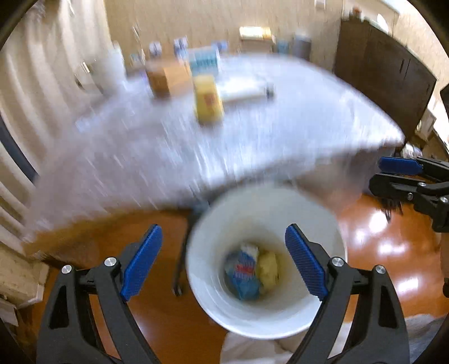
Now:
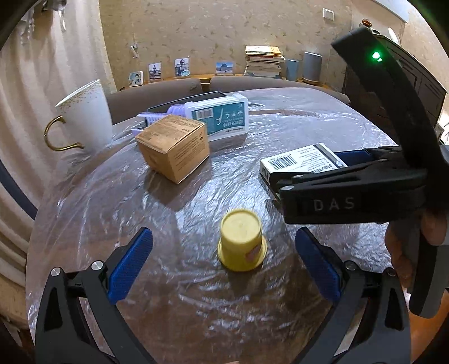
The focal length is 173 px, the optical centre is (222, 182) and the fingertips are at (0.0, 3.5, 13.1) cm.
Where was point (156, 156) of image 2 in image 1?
[158, 80]
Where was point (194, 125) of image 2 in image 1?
[182, 63]
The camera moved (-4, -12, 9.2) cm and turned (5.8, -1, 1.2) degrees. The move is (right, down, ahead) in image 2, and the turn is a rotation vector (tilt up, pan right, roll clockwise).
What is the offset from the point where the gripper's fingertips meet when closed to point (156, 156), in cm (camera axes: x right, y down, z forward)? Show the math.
Same point in image 1: (158, 80)
Lens distortion: too large to triangulate
Depth by eye ≈ 16.2 cm
Right of the camera ≈ -6.6 cm
Down from the camera ≈ -2.7 cm
From the fingertips = (right, down, depth) - fingertips = (-6.6, -2.7, 16.2) - (0.0, 3.5, 13.1) = (-6.6, -6.2, 3.1) cm
Would closing now pinch that exact spot? no
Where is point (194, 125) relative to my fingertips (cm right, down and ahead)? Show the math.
Same point in image 1: (182, 63)
Lens distortion: too large to triangulate
Depth by eye ≈ 17.2 cm
Right of the camera ≈ -2.9 cm
Down from the camera ≈ -6.0 cm
From the fingertips = (right, down, depth) - fingertips = (-2.9, -6.0, 17.2) - (0.0, 3.5, 13.1) = (-2.9, -9.5, 4.1) cm
Would closing now pinch that exact spot? no
